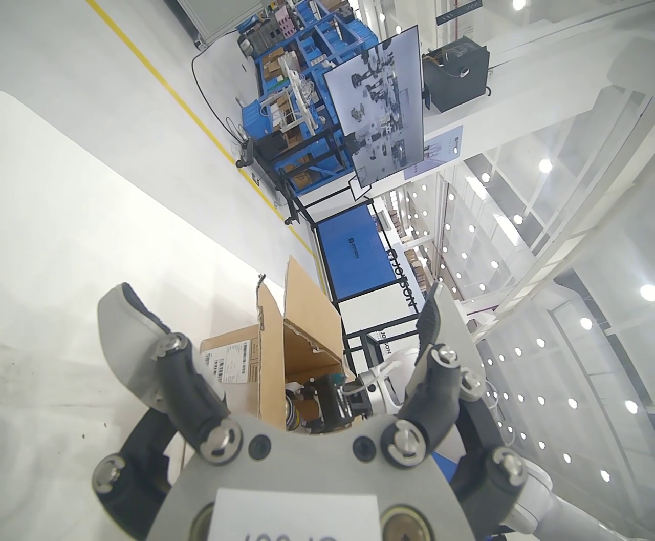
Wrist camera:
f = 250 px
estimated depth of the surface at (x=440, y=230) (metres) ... 6.06
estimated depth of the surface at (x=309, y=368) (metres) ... 0.58
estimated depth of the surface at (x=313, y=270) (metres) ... 3.51
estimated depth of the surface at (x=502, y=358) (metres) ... 6.32
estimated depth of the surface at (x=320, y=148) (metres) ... 3.04
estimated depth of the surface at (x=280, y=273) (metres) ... 2.45
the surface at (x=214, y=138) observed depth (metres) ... 2.12
